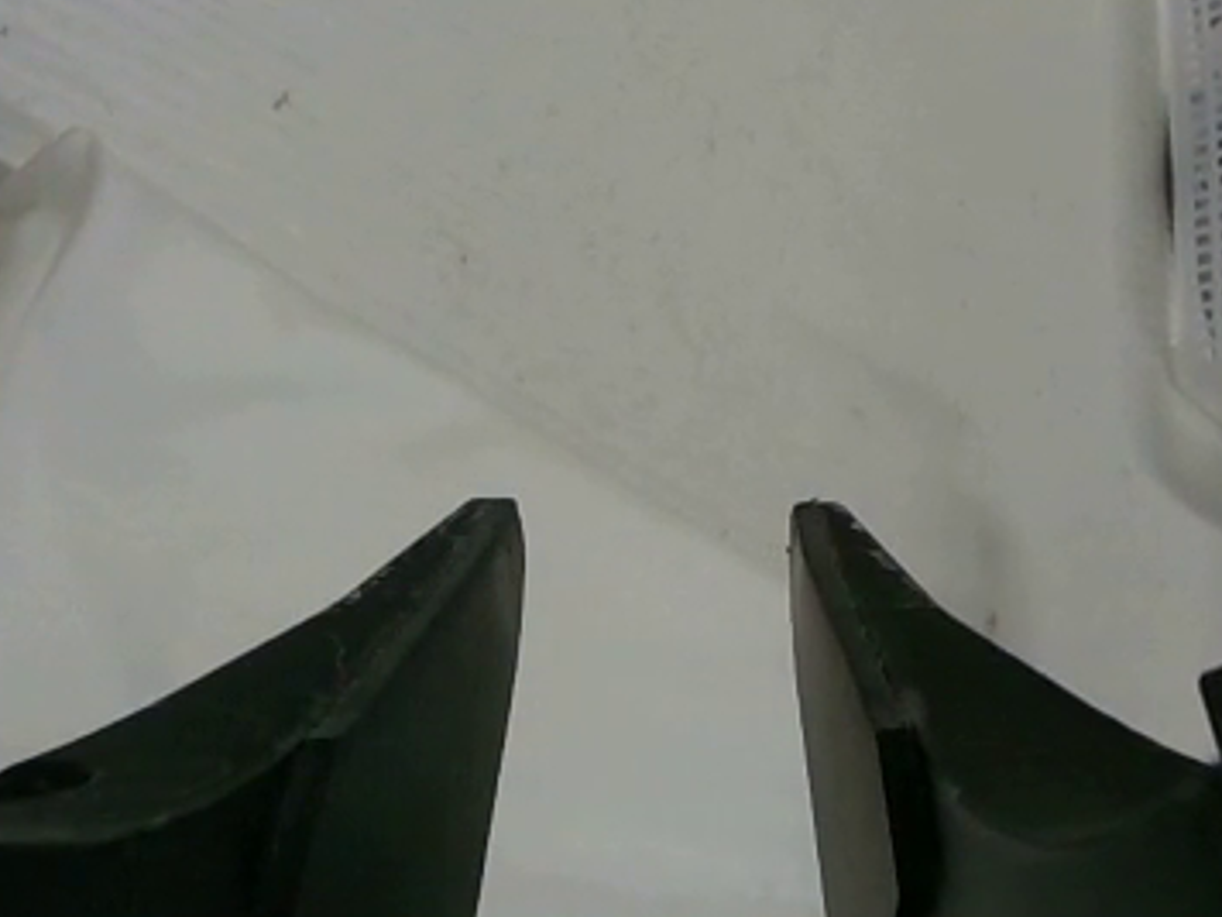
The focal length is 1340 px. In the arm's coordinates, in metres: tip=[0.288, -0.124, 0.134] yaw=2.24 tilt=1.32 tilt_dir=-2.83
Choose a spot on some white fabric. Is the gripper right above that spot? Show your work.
White fabric: at (118, 458)
Where the gripper would land: (64, 596)
Gap right in the image ≈ 0.006 m
Gap up in the image ≈ 0.024 m
Image right, in the arm's axes = (cos(yaw), sin(yaw)) = (cos(2.24), sin(2.24)) = (-0.620, 0.784)
Image up, in the arm's axes = (-sin(yaw), cos(yaw)) = (-0.784, -0.620)
Move = gap right * image right + gap up * image up = 0.006 * (-0.620, 0.784) + 0.024 * (-0.784, -0.620) = (-0.023, -0.010) m
Goal = tip + move = (0.288, -0.124) + (-0.023, -0.010) = (0.265, -0.134) m
Length of the move = sqrt((-0.023)^2 + (-0.010)^2) = 0.025 m
Lined up (within 0.02 m)? 0.025 >= 0.02, so no
